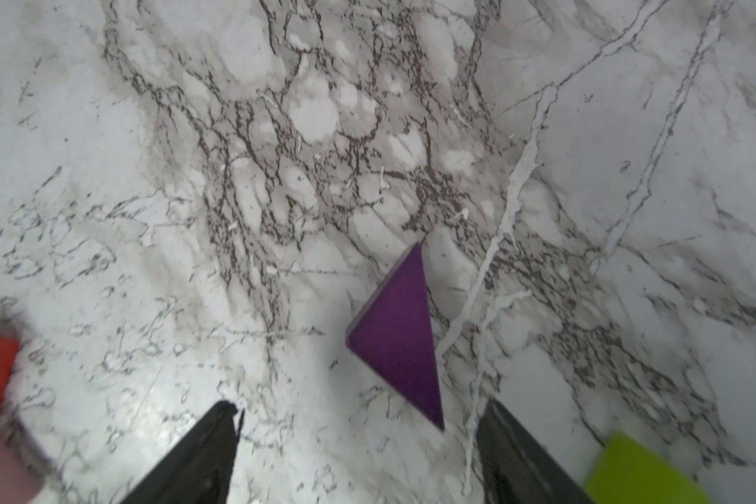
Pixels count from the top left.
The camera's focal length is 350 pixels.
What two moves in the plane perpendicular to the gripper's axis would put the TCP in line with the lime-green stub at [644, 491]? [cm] Right: 9.8 cm / down: 4.2 cm
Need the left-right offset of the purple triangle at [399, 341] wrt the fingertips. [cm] Right: 1.2 cm
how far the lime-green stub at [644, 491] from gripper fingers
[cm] ~10.7 cm
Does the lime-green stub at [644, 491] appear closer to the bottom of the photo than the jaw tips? Yes
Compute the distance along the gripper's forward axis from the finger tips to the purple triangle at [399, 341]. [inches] ~1.2 in
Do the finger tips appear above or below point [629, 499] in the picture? Above
